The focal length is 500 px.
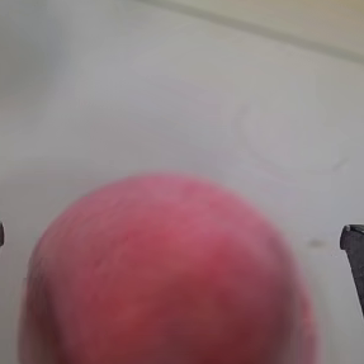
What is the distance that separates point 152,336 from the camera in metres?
0.08

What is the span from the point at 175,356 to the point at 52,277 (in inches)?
1.07

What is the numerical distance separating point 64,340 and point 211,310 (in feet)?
0.09

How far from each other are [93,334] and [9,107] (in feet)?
0.40

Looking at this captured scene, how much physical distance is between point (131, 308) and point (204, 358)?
15 millimetres

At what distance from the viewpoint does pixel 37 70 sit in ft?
0.65

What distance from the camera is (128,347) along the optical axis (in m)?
0.08

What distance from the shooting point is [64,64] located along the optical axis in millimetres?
203

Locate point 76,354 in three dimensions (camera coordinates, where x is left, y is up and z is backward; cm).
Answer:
(1.9, -3.0, -8.5)

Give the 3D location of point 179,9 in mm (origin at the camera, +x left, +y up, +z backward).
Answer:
(2, 80, -239)

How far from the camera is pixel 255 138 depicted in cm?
19.4

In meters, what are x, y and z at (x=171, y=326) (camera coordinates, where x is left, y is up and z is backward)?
(0.002, -0.025, -0.084)

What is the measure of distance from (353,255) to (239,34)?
0.16 m

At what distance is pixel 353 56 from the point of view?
243 mm

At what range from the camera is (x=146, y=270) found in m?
0.09

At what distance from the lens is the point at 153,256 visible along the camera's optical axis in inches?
3.55

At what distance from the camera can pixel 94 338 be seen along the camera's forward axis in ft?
0.28

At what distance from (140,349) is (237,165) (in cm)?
10.8
